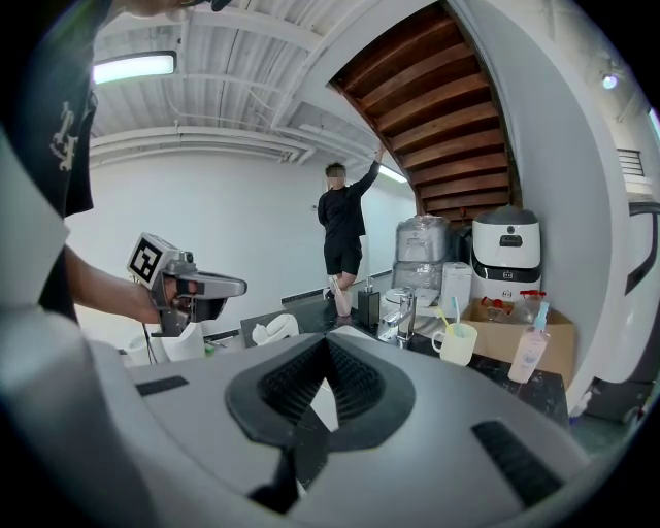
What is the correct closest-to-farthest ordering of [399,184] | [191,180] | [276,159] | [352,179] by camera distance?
[191,180]
[276,159]
[352,179]
[399,184]

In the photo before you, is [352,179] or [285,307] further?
[352,179]

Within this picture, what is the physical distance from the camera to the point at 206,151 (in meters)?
1.545

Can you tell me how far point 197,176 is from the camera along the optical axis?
1534mm

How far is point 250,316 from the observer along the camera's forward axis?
6.640 feet

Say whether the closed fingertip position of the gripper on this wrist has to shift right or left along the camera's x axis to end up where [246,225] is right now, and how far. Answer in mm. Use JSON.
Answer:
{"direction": "left", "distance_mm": 1115}

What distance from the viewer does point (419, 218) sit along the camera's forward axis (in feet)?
4.381

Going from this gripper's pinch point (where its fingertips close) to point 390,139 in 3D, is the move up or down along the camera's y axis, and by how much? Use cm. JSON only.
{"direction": "up", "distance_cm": 145.8}

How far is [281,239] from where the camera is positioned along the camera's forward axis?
2279mm

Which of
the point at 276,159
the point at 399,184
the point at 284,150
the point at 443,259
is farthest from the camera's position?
the point at 399,184

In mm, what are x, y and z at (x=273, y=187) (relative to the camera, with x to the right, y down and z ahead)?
(-826, -1088, 2165)

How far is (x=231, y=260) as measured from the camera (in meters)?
1.876

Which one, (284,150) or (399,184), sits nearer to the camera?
(284,150)

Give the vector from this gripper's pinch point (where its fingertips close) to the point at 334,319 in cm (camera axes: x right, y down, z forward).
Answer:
(3.4, 20.7, 54.2)

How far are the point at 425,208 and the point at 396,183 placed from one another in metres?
2.458

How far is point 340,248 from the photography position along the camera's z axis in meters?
1.426

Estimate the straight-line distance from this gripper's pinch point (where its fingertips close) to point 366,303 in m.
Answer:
0.484

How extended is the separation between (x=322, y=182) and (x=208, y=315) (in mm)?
2862

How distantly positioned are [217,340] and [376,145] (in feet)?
12.805

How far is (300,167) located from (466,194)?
2552 millimetres

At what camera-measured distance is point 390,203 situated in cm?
387.6

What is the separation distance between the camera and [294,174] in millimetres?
2346

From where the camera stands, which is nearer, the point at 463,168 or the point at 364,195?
the point at 463,168

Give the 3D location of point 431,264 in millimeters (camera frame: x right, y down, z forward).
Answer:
(932, 49, 1261)

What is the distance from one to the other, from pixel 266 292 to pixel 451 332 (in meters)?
2.240

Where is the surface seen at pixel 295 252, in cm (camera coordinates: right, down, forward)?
(-52.1, -11.0, 242.5)

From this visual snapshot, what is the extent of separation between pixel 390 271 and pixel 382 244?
80.1cm
